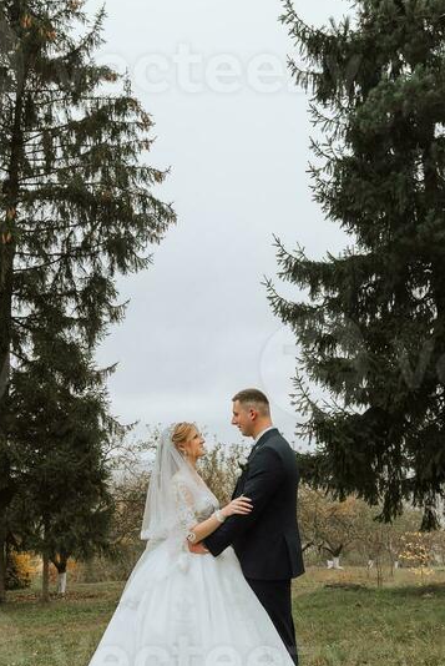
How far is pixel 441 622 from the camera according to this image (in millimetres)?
10732

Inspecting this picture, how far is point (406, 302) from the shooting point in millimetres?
15988

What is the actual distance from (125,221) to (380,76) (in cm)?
775

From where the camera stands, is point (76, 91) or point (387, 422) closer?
point (387, 422)

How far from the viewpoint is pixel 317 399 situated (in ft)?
48.6

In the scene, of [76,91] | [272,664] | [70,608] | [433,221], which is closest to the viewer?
[272,664]

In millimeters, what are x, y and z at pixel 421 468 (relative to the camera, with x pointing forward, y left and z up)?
(15047, -4139, -2824)

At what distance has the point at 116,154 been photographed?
802 inches

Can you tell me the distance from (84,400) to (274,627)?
581 inches

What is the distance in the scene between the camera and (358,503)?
31085 mm

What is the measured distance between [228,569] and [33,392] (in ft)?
48.1

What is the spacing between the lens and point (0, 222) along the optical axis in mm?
18437

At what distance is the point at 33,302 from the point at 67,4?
8.91 metres

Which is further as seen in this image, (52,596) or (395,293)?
(52,596)

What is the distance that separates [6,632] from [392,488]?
8583 millimetres

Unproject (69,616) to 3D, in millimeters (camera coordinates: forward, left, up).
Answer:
(15803, 3434, -6356)

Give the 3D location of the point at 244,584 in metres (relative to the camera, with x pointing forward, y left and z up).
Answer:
(4.81, -0.15, -1.70)

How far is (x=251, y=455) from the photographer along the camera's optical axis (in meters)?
5.17

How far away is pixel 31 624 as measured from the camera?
1482 cm

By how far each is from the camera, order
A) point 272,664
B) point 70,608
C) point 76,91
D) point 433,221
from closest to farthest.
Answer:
point 272,664 < point 433,221 < point 70,608 < point 76,91

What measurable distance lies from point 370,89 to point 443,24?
5.96 feet

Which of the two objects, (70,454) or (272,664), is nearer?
(272,664)

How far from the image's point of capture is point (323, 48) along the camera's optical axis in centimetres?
1708
